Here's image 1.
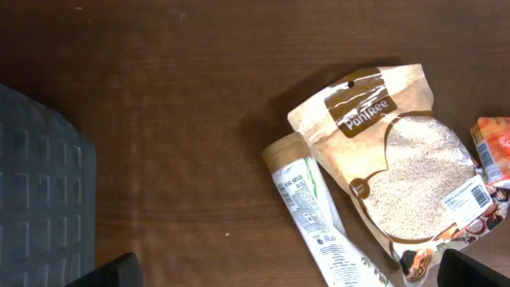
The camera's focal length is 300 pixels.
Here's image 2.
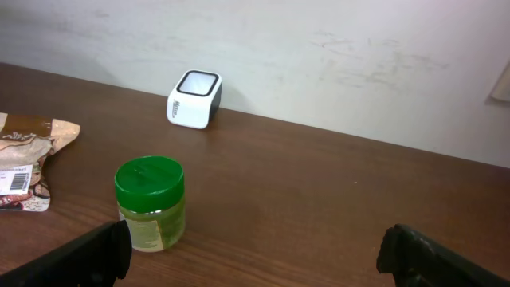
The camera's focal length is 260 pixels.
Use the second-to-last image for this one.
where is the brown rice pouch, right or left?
right
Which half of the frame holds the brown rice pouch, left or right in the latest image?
left
